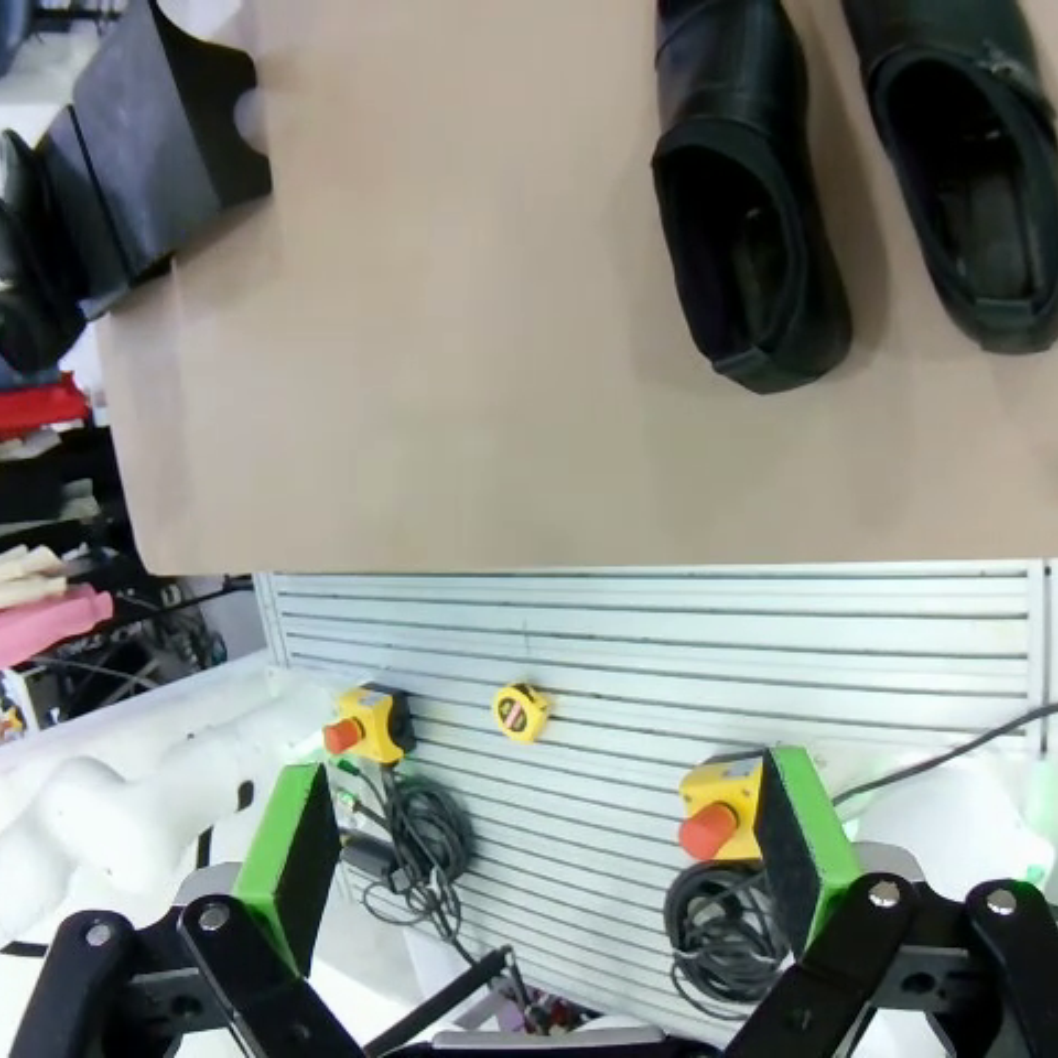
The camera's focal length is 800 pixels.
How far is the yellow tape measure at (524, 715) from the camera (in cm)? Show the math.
Actual size ≈ 6.1 cm
Edge pixels: (496, 695), (543, 728)
Size in pixels = √((543 - 496)² + (728 - 695)²) = 57 px
Depth = focal length × actual size / size in pixels = 800 × 6.1 / 57 = 85.6 cm
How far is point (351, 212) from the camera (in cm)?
61.8
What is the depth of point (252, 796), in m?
0.945
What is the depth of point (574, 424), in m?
0.530
